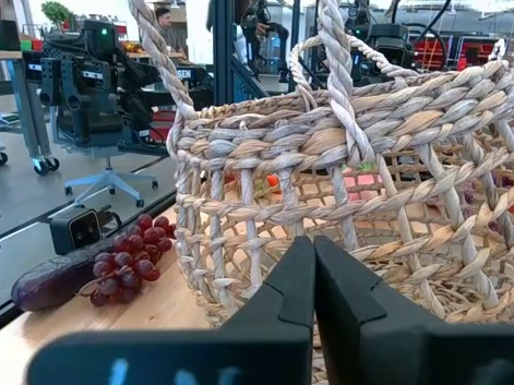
Prompt: In the photo, does the basket at [409, 149] appear to the left of the hand?
A: No
B: Yes
Response: A

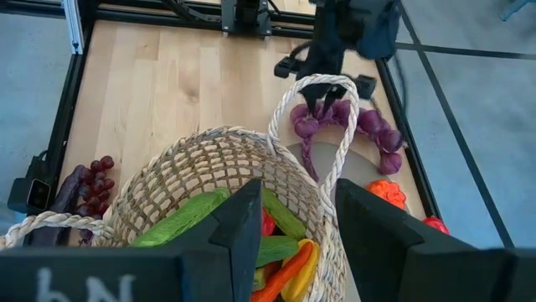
Prompt: In the photo, does the yellow pepper at [296, 286] appear to the left of the hand?
A: Yes
B: No
Response: B

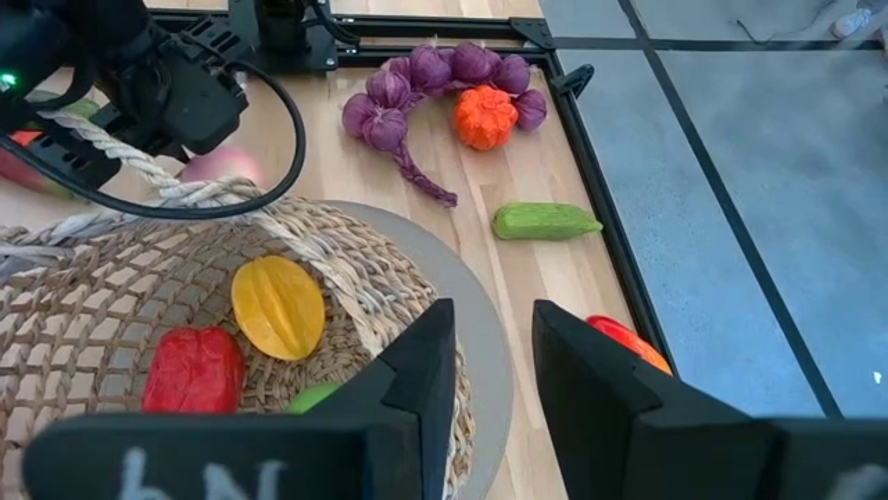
Prompt: In the photo, does the red pepper at [196, 375] appear to the left of the hand?
A: No
B: Yes
Response: B

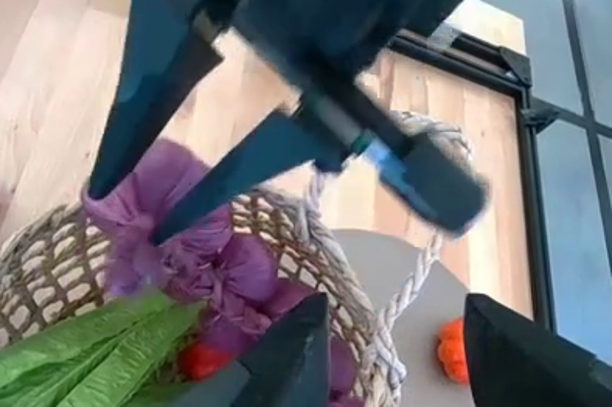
Prompt: In the photo, does the round wicker basket at [34, 285] appear to the left of the hand?
A: No
B: Yes
Response: B

